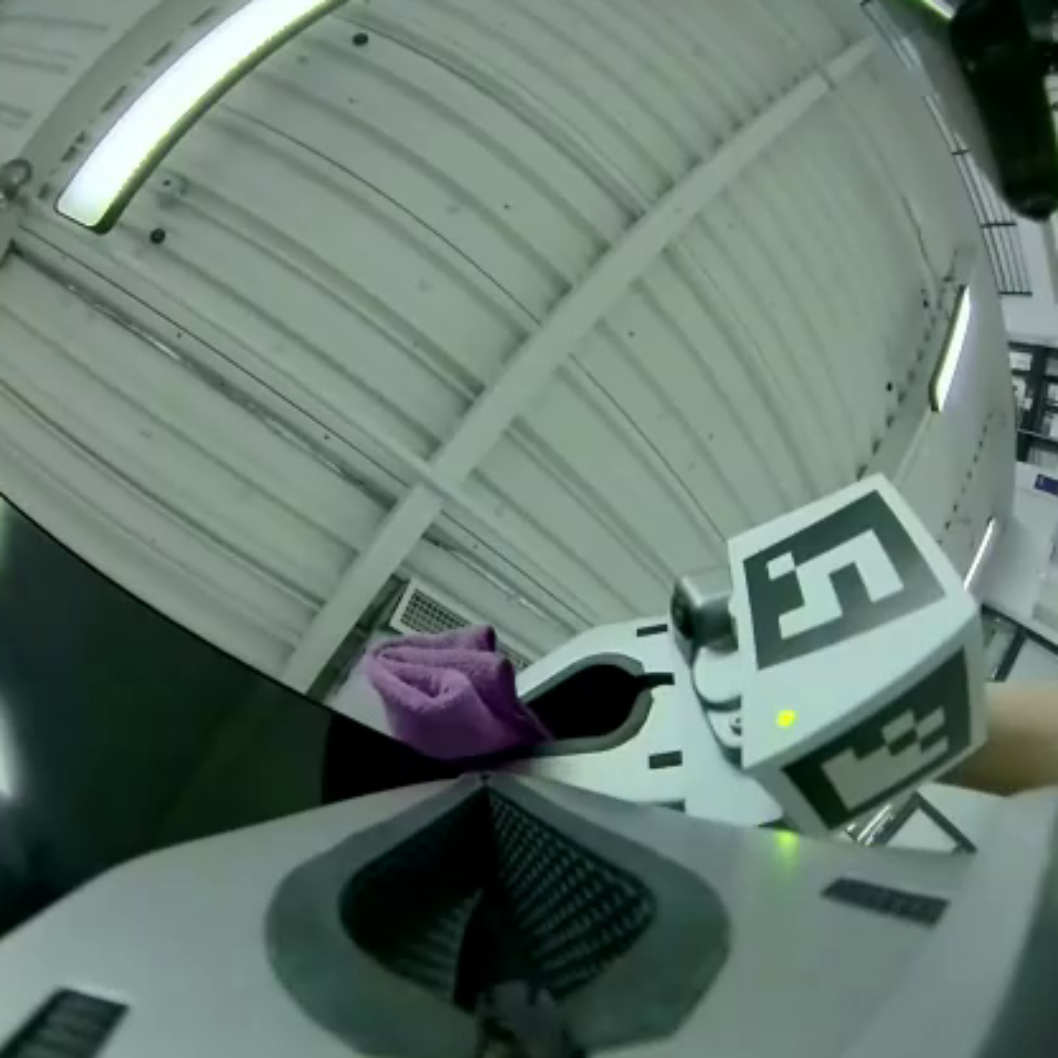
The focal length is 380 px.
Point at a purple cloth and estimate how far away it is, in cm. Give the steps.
Location: (450, 693)
Endpoints: (391, 727), (511, 667)
Size in the image = √((511 − 391)² + (727 − 667)²) = 134 px
Physical size ≈ 5.3 cm
Distance from the camera = focal length × physical size ÷ size in the image = 380 × 5.3 ÷ 134 = 15.0 cm
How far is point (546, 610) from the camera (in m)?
1.550
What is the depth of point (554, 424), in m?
1.260
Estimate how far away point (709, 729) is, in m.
0.111
